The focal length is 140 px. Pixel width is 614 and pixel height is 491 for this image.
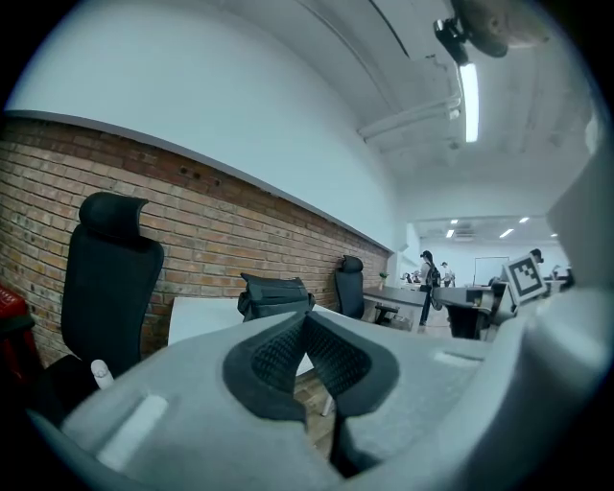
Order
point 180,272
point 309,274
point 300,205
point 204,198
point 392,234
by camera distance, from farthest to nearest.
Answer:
point 392,234
point 309,274
point 300,205
point 204,198
point 180,272

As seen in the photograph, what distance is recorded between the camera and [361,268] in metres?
1.482

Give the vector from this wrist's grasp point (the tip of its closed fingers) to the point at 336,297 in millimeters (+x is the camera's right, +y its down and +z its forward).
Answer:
(306, 518, 1326)

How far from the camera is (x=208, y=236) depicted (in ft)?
2.201

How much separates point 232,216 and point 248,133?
474 millimetres

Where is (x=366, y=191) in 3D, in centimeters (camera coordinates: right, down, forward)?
(72.0, -62.5, 161.3)

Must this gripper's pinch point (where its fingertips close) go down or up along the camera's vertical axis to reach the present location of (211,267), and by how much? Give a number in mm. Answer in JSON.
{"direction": "down", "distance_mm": 74}

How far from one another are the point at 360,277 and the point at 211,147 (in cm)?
165.1

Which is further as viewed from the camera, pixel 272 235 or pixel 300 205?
pixel 300 205

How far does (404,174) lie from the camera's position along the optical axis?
2706mm

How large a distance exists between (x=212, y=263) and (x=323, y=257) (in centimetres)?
89.1

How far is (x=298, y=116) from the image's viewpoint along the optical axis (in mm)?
895

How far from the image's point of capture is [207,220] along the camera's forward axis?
66.5cm

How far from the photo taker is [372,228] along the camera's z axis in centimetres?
172.7

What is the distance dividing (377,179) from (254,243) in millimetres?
1996

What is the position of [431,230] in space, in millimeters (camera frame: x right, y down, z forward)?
(4874, -486, 4598)

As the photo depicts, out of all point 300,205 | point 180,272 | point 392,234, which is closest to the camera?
point 180,272

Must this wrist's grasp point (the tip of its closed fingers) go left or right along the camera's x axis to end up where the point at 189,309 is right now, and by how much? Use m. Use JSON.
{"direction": "left", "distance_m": 0.521}

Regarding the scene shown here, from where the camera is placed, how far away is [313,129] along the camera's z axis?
1001mm

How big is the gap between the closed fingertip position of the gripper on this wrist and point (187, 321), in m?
0.605

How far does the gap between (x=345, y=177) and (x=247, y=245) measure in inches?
43.19

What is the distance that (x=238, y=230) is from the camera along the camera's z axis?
782 millimetres

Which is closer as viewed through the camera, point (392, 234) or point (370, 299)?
point (370, 299)

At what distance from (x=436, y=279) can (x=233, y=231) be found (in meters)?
3.500

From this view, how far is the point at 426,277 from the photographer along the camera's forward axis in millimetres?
2582

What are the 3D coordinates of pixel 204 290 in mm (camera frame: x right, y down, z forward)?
(-530, 247, 648)

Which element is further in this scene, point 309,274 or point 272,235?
point 309,274
